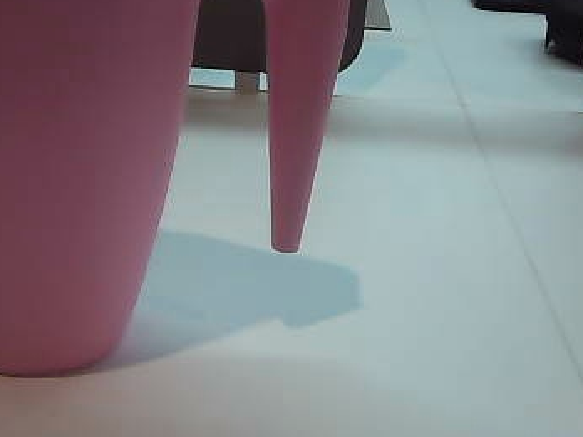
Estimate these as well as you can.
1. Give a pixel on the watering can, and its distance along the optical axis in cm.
(37, 133), 27.3 cm
